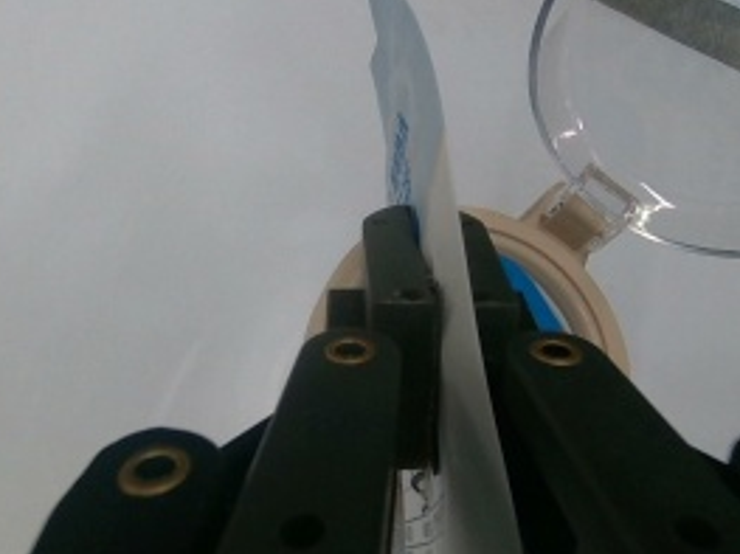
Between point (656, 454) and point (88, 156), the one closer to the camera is point (656, 454).
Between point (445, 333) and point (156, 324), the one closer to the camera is point (445, 333).
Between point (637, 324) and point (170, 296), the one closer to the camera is point (170, 296).
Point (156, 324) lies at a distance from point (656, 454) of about 19 cm.
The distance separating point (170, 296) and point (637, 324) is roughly 20 cm.
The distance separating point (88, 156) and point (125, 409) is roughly 10 cm.
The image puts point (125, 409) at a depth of 21 cm.
